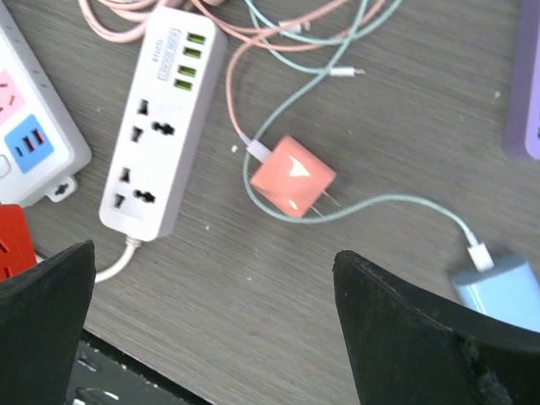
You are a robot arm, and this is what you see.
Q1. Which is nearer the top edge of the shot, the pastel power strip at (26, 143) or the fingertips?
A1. the pastel power strip at (26, 143)

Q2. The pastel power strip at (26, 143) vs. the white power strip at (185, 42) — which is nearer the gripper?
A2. white power strip

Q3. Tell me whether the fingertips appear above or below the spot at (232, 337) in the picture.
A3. above

